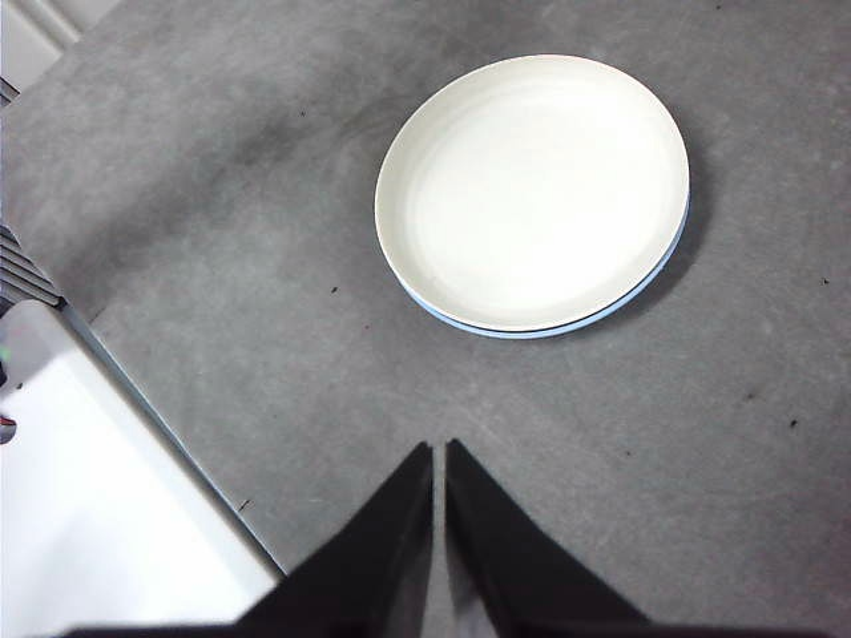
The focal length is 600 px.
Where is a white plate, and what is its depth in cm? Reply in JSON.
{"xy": [535, 190], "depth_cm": 41.7}
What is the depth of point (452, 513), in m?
0.105
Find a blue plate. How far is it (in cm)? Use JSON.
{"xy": [625, 299], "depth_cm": 35.6}
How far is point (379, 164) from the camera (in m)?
0.479
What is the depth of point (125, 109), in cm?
59.7
